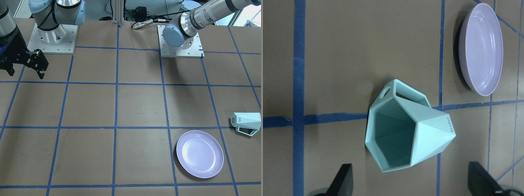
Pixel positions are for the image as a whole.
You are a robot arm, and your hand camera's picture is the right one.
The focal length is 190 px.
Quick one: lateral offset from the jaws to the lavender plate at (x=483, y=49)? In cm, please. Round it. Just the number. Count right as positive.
20
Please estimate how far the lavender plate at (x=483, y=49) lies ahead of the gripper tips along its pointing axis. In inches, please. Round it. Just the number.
12
